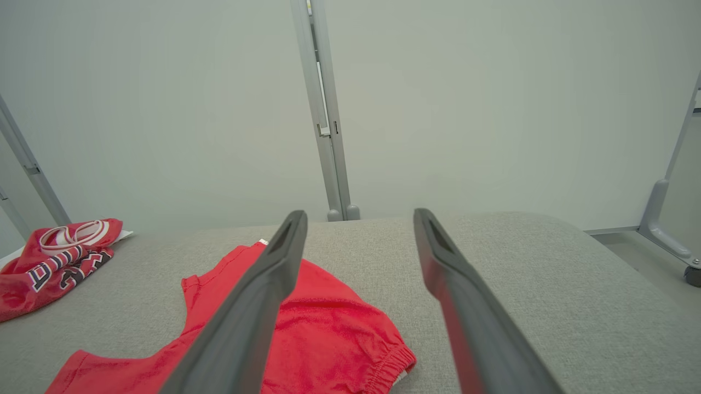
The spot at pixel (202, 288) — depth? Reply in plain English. The range from the camera to the spot at pixel (202, 288) is 342 mm.
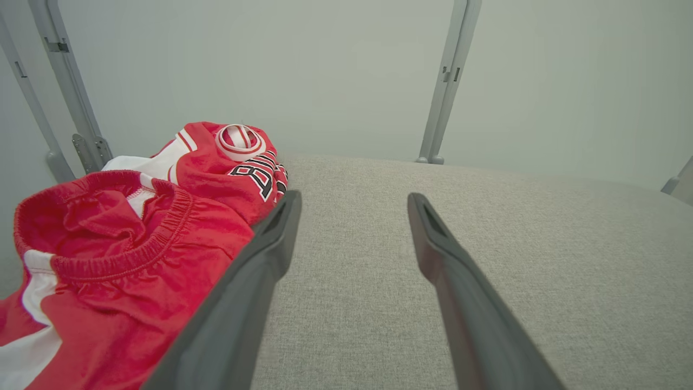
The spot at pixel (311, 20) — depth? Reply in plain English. The range from the camera to the spot at pixel (311, 20) is 597 mm.
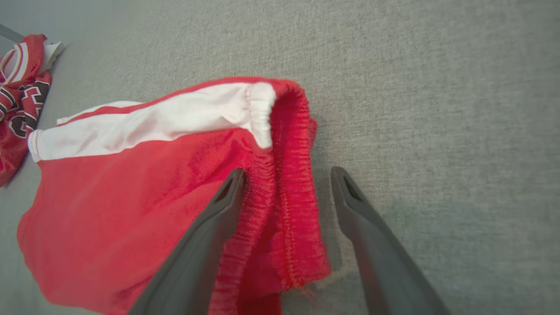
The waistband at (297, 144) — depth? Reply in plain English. The range from the camera to the waistband at (297, 144) is 99 mm.
